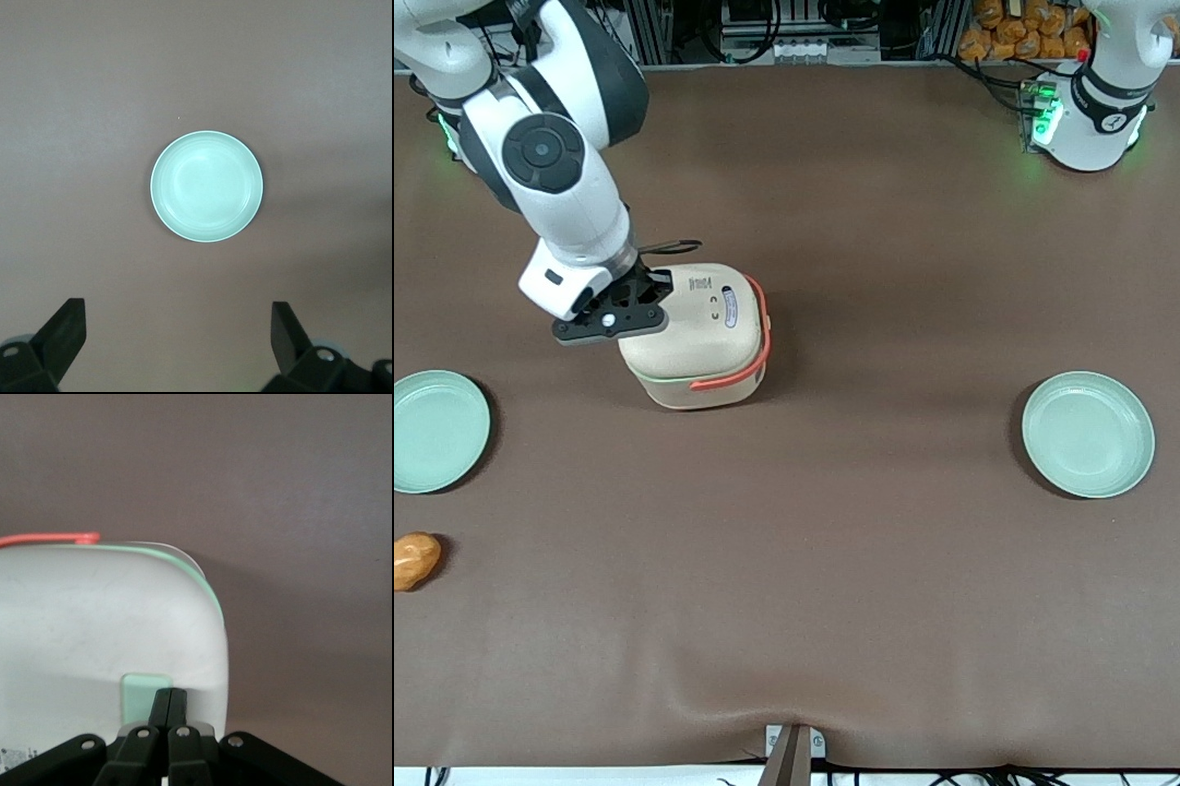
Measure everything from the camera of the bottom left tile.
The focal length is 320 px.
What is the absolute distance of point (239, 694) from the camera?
37.8cm

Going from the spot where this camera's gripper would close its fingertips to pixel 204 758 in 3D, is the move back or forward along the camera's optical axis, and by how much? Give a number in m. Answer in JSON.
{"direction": "back", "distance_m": 0.061}

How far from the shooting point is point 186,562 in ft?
1.01

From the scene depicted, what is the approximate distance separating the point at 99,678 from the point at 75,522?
0.734ft

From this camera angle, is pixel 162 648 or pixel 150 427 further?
pixel 150 427

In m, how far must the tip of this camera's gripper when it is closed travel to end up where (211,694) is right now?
0.02

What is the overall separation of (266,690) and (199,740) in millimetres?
295

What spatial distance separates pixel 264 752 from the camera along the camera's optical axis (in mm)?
95

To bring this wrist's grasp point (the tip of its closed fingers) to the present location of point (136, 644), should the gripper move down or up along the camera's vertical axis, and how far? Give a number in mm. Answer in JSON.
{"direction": "up", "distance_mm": 25}

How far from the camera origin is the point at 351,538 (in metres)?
0.35

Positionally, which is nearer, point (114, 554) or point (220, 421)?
point (114, 554)

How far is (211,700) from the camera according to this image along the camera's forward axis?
0.17m

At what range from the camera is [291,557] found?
1.151 feet

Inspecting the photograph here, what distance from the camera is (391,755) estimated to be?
39.7 cm

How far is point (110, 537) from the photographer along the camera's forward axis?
1.124 ft

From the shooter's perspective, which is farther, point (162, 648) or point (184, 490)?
point (184, 490)

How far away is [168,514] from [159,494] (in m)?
0.02

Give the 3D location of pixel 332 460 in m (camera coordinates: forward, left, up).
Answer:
(0.334, -0.146, 0.138)

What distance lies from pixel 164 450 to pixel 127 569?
8.27 inches

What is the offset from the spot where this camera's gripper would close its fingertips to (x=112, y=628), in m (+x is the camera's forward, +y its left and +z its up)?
(0.009, 0.033, 0.034)

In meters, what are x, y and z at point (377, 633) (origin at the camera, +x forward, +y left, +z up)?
(0.368, -0.213, -0.051)

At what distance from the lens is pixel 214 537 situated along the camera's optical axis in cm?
34.5

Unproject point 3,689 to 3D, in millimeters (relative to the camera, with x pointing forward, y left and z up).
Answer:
(174, 108, -56)

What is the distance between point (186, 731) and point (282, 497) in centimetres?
29.2

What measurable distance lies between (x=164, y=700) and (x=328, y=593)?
279 mm
